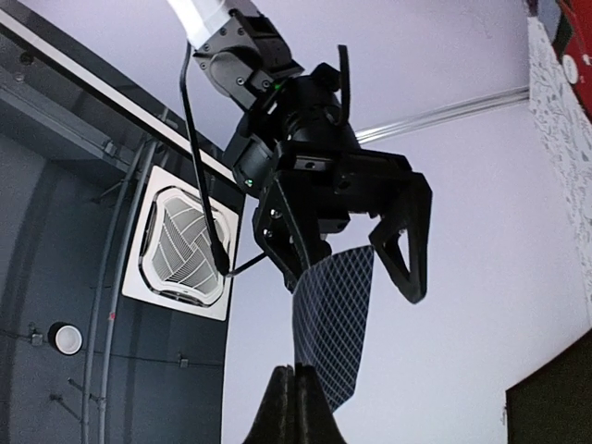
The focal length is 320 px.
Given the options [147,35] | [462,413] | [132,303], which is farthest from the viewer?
[132,303]

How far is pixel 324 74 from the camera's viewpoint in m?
0.264

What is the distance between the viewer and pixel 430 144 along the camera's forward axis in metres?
0.784

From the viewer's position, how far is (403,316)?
661 millimetres

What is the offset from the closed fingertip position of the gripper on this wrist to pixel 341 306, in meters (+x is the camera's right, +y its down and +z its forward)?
(0.017, -0.020, 0.016)

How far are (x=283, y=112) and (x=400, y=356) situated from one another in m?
0.595

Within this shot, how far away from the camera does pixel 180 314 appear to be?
275.1 centimetres

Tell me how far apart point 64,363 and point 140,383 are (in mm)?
714

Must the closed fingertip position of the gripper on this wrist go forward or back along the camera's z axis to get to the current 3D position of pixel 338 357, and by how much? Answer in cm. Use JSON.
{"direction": "forward", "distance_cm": 2.1}

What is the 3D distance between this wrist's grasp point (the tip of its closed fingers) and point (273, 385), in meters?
0.018

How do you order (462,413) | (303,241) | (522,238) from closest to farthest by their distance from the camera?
1. (303,241)
2. (462,413)
3. (522,238)

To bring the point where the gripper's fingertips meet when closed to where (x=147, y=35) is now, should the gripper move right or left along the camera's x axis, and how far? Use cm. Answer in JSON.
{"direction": "left", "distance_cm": 35.5}

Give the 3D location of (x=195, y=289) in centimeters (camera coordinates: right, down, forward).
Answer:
(-69.8, 51.2, 213.7)

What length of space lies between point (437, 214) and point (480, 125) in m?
0.280

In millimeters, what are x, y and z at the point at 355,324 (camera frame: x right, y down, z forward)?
(24, 41, 117)

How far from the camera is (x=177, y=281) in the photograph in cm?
202.2

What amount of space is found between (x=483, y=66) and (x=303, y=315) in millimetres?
800

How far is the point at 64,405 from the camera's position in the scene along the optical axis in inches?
62.41

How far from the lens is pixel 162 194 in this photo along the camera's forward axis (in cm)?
205.9

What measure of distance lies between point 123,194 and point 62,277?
0.798m

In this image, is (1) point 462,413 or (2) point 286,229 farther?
(1) point 462,413

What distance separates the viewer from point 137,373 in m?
2.225

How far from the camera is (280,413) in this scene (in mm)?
65

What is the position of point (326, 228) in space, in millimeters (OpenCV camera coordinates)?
(24, 7, 232)

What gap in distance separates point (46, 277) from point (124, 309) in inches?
28.17

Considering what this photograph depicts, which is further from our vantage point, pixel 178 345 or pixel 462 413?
pixel 178 345

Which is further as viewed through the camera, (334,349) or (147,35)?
(147,35)
